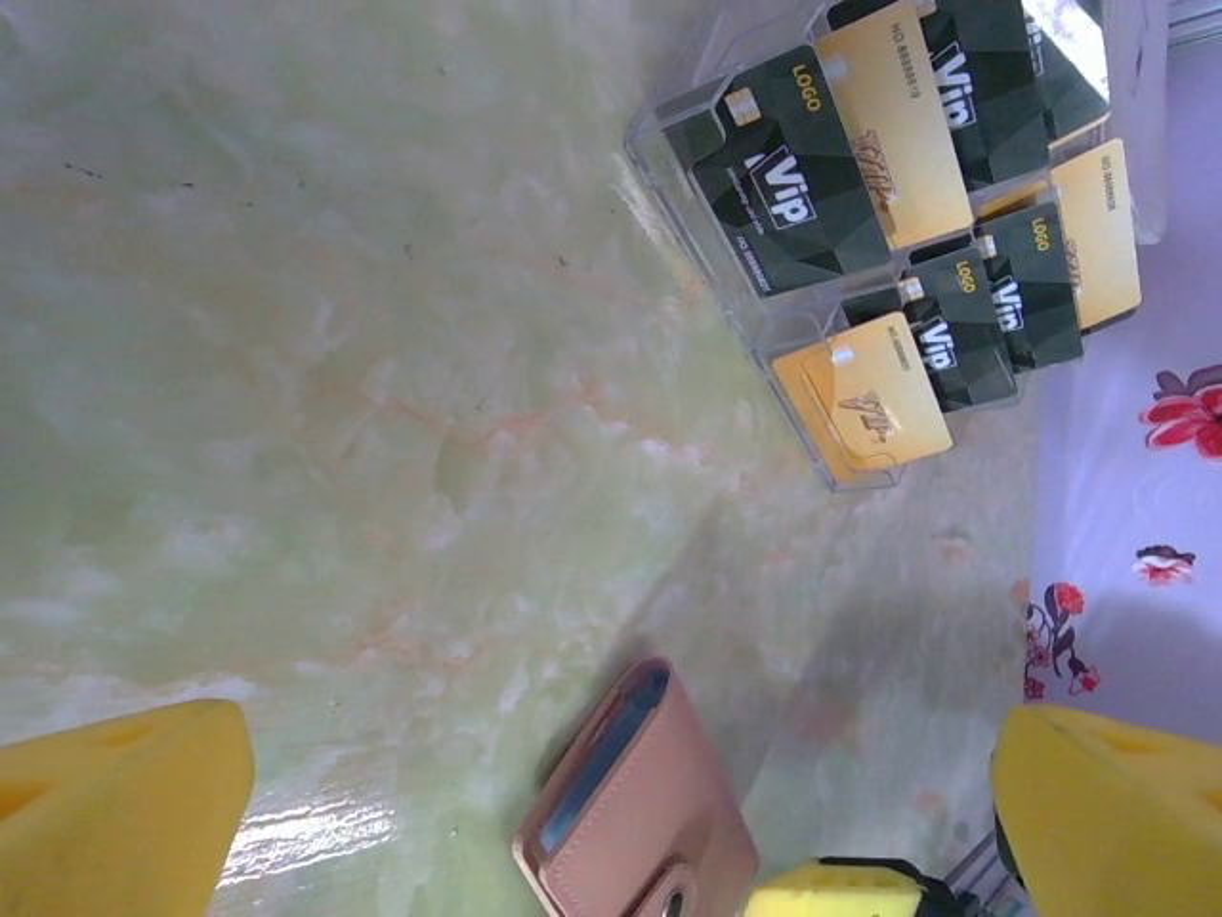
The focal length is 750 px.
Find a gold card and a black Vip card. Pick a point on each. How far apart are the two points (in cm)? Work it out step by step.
Gold card: pixel (860, 390), depth ≈ 31.8 cm
Black Vip card: pixel (774, 167), depth ≈ 25.3 cm
Gap across the image ≈ 8.6 cm
Depth gap = 31.8 − 25.3 = 6.5 cm
Straight-line distance = √(gap across the image² + depth gap²) = √(8.6² + 6.5²) = 10.8 cm
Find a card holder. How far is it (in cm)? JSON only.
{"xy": [659, 845], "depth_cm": 23.5}
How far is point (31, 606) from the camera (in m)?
0.13
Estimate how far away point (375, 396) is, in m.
0.18
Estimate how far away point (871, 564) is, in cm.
40.4
